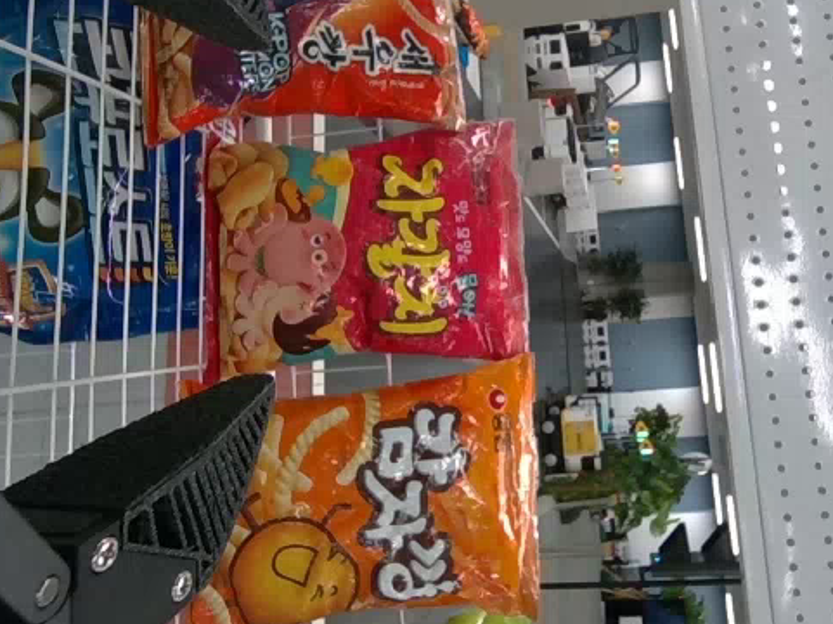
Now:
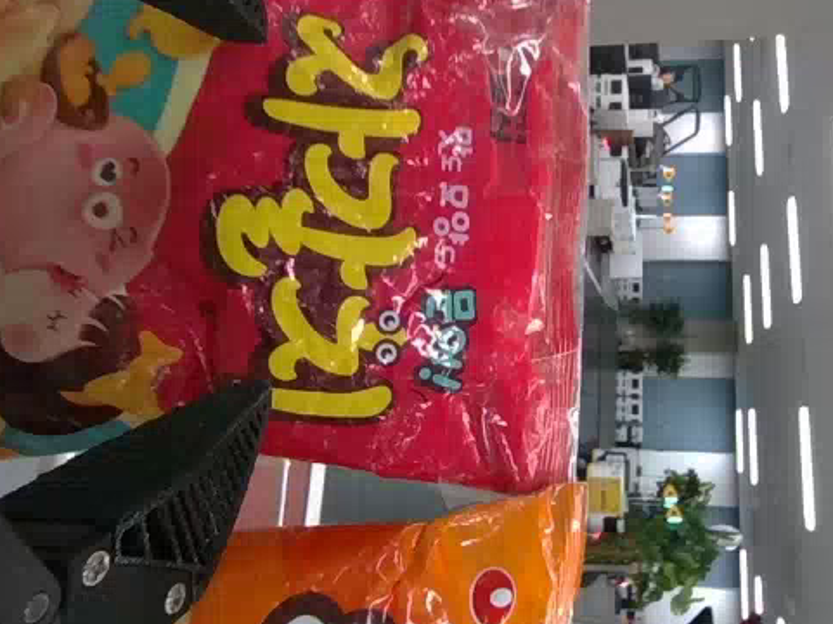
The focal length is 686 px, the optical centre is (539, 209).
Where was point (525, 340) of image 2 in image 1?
[500, 292]
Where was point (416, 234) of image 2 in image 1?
[449, 252]
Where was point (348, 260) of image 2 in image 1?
[423, 266]
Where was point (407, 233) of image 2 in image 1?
[445, 252]
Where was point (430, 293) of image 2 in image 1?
[457, 277]
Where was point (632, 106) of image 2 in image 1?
[573, 64]
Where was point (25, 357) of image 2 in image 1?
[289, 322]
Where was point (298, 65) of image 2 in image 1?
[388, 183]
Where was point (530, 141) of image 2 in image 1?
[493, 201]
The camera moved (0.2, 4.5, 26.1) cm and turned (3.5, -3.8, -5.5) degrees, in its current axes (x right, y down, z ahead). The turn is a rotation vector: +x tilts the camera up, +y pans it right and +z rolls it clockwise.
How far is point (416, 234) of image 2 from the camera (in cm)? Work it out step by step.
Same point in image 1: (449, 252)
Lens distortion: small
Corrected for the turn = (449, 252) rotated by (-3.5, 3.8, 5.5) degrees = (489, 287)
Shift in x = 489 - 416 = 73 px
Pixels from centre = 489 - 539 = -50 px
Depth = (focal length * move right - pixels from centre * move ahead) / shift = (686 * 0.2 - (-50) * 26.1) / 73 = (137.2 - (-1305)) / 73 = 1442.2 / 73 = 19.8 cm
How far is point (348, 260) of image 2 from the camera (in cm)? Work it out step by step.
Same point in image 1: (423, 266)
Lens distortion: small
Corrected for the turn = (423, 266) rotated by (-3.5, 3.8, 5.5) degrees = (462, 298)
Shift in x = 462 - 348 = 114 px
Pixels from centre = 462 - 539 = -77 px
Depth = (focal length * move right - pixels from centre * move ahead) / shift = (686 * 0.2 - (-77) * 26.1) / 114 = (137.2 - (-2009.7)) / 114 = 2146.9 / 114 = 18.8 cm
